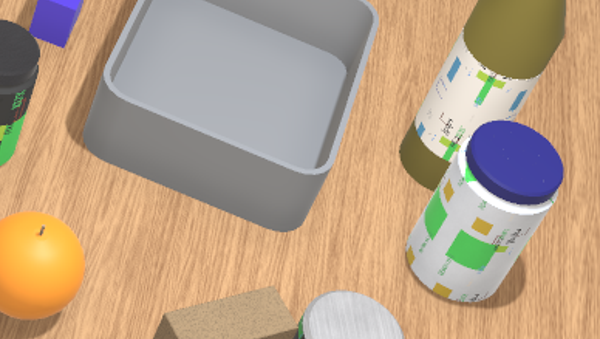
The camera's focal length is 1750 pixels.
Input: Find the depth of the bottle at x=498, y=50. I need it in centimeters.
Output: 142 centimetres
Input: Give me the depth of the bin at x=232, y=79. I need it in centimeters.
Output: 155 centimetres
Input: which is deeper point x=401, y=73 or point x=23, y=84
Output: point x=401, y=73
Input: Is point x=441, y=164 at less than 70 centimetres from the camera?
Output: no
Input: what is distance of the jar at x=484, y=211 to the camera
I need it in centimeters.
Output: 138 centimetres
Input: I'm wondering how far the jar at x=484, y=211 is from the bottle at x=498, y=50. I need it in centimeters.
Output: 14 centimetres
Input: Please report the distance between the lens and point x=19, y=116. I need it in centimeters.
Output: 136 centimetres
